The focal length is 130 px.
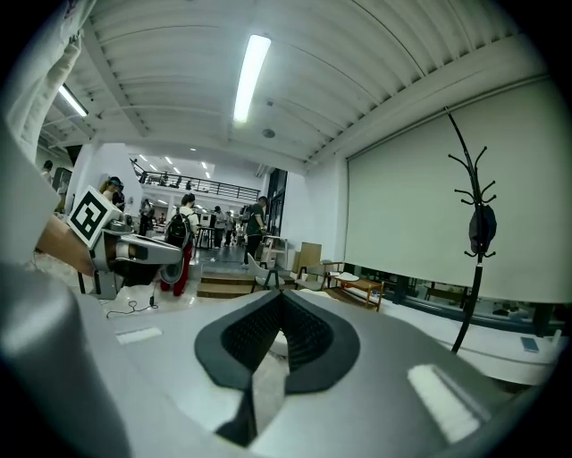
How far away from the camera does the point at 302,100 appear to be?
1.493 metres

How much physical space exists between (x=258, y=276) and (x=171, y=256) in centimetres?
163.5

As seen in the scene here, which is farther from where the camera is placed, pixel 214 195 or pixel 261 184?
pixel 261 184

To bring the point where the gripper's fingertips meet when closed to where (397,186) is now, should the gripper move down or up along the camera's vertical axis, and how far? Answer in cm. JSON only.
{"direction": "up", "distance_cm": 48.2}

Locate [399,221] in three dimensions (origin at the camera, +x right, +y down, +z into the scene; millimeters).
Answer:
(1363, 2, 1320)

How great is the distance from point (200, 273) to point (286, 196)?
3123 millimetres

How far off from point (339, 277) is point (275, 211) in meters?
3.975

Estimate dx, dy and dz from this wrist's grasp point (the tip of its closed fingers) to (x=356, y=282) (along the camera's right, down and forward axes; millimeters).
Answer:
(765, 583, 1143)

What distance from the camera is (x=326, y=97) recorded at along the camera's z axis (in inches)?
54.90

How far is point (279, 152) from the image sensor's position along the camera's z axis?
285.4 cm

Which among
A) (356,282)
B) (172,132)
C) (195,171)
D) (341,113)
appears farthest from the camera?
(195,171)

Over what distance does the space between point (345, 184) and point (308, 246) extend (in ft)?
4.432

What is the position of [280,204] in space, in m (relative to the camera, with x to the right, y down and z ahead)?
(-0.119, -0.623, 4.965)

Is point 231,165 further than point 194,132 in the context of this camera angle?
Yes

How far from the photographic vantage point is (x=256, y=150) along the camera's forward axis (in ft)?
8.839

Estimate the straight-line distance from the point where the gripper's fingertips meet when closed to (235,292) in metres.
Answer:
2.193

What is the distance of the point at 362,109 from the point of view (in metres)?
1.441

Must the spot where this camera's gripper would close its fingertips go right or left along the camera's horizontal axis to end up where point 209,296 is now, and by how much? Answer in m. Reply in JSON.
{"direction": "left", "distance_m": 1.082}

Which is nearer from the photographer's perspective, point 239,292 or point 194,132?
point 239,292

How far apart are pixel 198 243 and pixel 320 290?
4.312 meters

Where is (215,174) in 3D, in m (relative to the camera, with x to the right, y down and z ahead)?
(-2.479, -1.703, 4.560)

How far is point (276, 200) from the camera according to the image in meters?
5.119

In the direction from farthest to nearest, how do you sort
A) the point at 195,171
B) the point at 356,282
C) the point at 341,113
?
the point at 195,171, the point at 341,113, the point at 356,282

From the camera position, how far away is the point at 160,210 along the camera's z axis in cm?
449.8

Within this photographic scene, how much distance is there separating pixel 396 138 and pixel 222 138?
2.908 metres

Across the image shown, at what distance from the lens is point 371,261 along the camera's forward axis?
1.591 meters

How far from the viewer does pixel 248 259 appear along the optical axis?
174.3 cm
